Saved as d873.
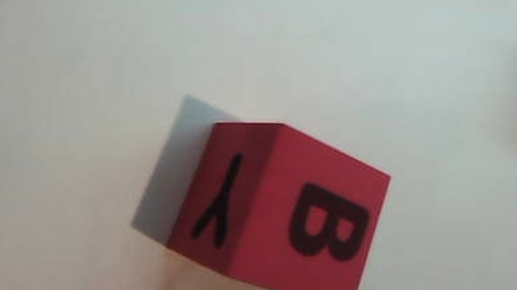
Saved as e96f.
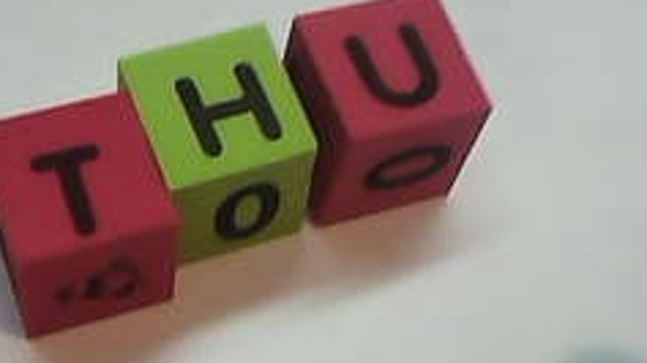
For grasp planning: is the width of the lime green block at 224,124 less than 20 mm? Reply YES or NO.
NO
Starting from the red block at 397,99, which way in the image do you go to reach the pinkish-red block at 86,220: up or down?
down
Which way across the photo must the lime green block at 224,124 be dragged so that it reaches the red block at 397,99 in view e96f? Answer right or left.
right
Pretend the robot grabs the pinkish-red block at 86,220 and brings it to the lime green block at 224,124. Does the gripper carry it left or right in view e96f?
right
